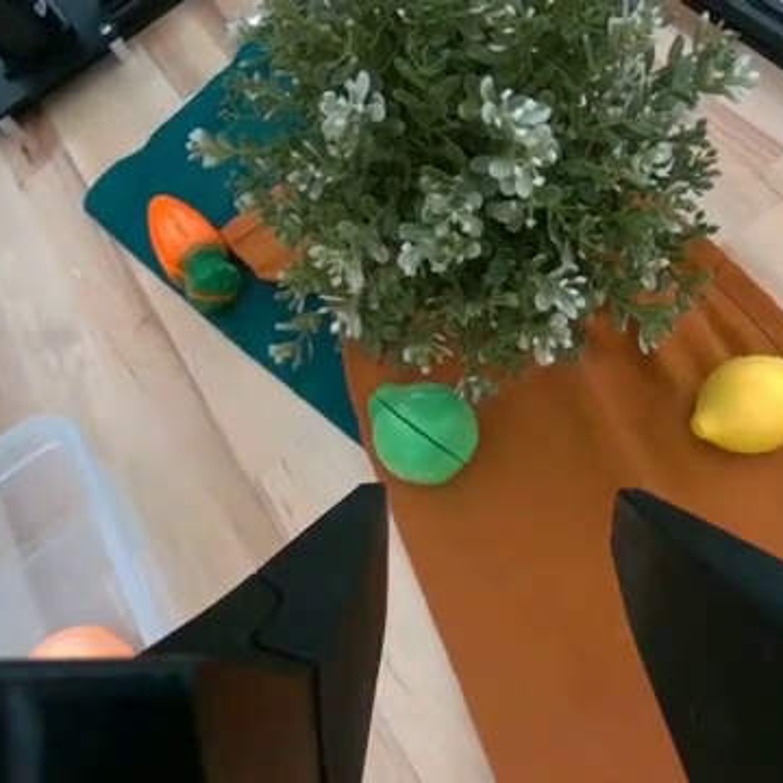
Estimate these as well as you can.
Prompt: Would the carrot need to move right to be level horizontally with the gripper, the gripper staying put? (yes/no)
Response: Yes.

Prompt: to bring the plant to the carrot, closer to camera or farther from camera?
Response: farther

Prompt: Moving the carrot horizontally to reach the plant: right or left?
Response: right

